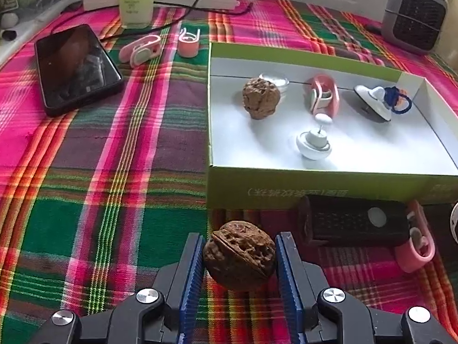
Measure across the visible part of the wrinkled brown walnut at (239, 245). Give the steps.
Physical size: about 2.9 cm
Endpoints: (239, 220), (239, 290)
Size in the image = 290 - 220 = 70 px
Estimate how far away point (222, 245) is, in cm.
10.6
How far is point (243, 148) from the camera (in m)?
0.20
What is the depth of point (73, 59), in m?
0.24
